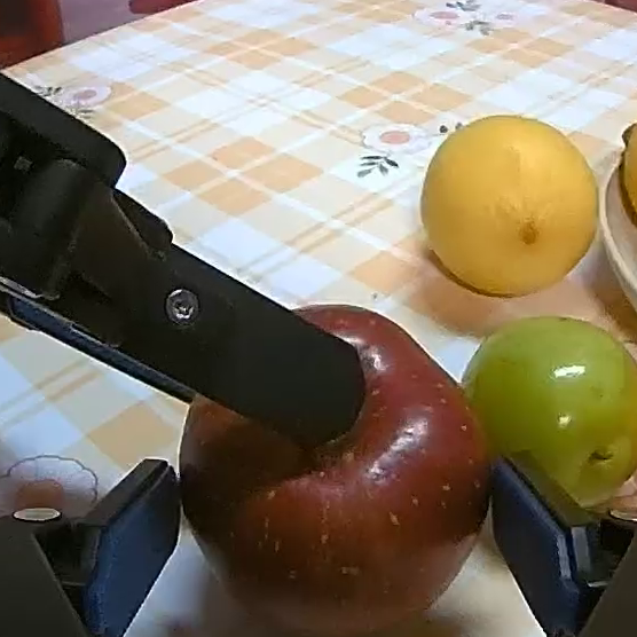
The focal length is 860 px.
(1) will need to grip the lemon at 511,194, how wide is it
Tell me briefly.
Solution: Around 5.4 centimeters across.
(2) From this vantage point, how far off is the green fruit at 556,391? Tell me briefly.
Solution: 15.8 centimeters.
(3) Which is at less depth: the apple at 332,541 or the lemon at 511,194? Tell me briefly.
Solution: The nearer one is the apple.
